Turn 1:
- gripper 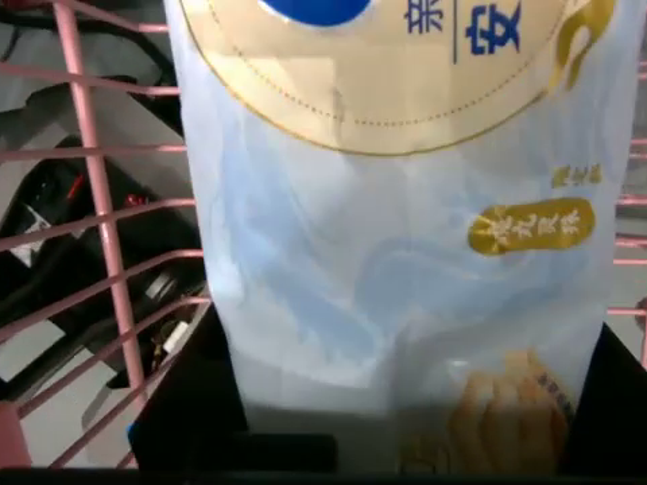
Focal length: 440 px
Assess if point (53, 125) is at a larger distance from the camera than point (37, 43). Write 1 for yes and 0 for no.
0

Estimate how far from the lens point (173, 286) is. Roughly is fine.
approximately 710 millimetres

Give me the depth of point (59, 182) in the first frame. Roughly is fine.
approximately 731 millimetres

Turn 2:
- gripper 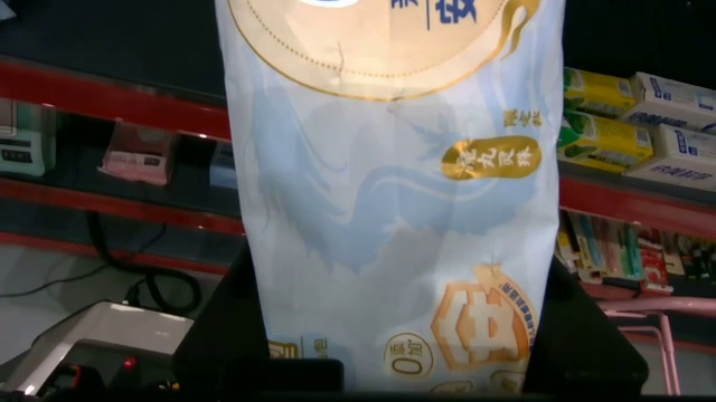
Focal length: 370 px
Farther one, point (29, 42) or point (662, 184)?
point (662, 184)

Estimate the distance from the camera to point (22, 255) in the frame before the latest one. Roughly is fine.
approximately 782 millimetres

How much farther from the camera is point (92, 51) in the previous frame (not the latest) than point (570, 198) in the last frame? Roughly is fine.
453 millimetres

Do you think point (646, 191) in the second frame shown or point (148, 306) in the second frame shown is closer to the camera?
point (646, 191) in the second frame shown

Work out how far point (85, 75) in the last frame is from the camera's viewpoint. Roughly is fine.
approximately 345 millimetres

